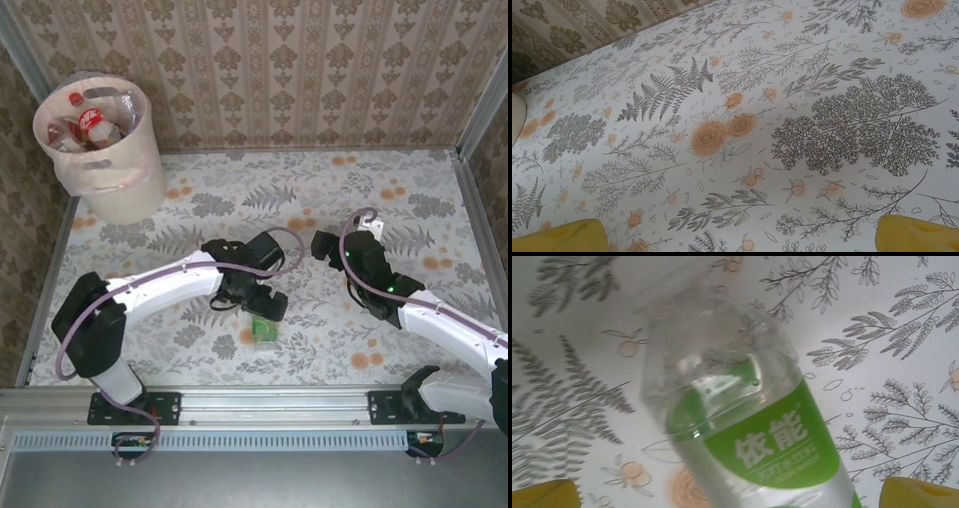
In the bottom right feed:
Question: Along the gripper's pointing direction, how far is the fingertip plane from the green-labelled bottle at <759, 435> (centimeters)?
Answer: 1.6 centimeters

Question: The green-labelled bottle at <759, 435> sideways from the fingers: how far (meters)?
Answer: right: 0.011 meters

